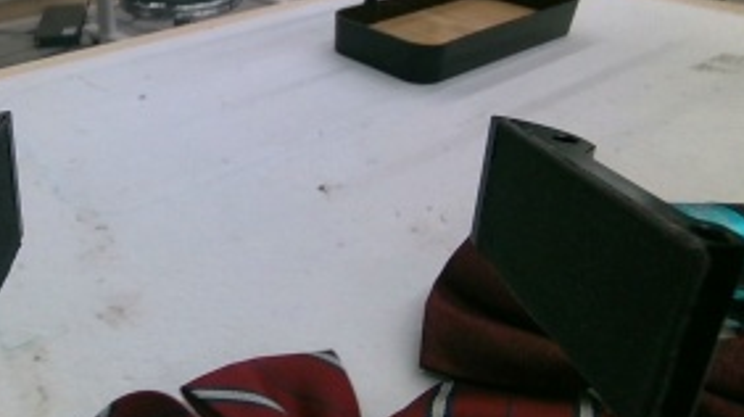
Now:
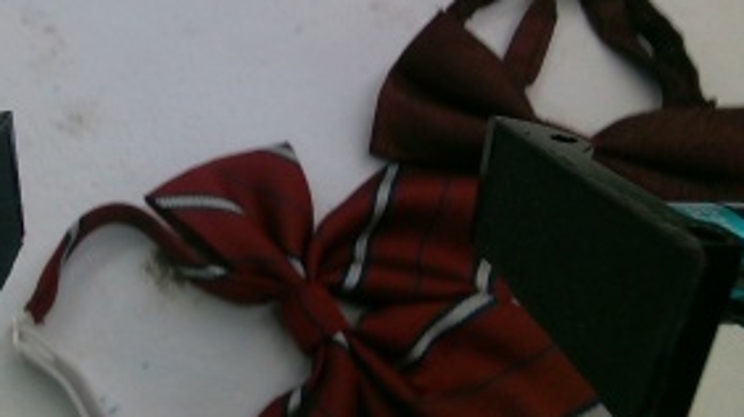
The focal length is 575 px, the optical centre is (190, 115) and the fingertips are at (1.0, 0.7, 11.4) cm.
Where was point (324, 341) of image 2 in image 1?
out of view
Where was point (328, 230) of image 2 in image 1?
out of view
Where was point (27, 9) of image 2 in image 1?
[83, 208]
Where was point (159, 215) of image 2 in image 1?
[194, 408]
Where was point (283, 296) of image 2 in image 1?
out of view
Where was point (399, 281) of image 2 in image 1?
out of view
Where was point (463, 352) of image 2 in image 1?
out of view
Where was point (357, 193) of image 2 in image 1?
[410, 408]
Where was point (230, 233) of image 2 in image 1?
out of view
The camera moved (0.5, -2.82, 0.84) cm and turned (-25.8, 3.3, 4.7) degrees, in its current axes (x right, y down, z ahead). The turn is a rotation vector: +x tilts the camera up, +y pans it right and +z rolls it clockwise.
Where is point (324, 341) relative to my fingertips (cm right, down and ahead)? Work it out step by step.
In image 1: out of view, so can't triangulate
Depth by eye: about 16.2 cm
Right of the camera = (x - centre x) * depth / focal length = (324 - 190) * 16.2 / 575 = 3.8 cm
Down from the camera = (y - centre y) * depth / focal length = (341 - 115) * 16.2 / 575 = 6.4 cm
Offset = (right, down, depth) - fingertips = (3.8, 6.4, 16.2) - (1.0, 0.7, 11.4) = (2.8, 5.7, 4.8) cm
Would closing now pinch that exact spot? no
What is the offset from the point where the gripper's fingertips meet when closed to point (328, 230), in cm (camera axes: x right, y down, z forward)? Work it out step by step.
In image 1: out of view, so can't triangulate
Depth by eye: about 18.5 cm
Right of the camera = (x - centre x) * depth / focal length = (328 - 190) * 18.5 / 575 = 4.4 cm
Down from the camera = (y - centre y) * depth / focal length = (230 - 115) * 18.5 / 575 = 3.7 cm
Offset = (right, down, depth) - fingertips = (4.4, 3.7, 18.5) - (1.0, 0.7, 11.4) = (3.4, 3.0, 7.1) cm
Would closing now pinch that exact spot? no
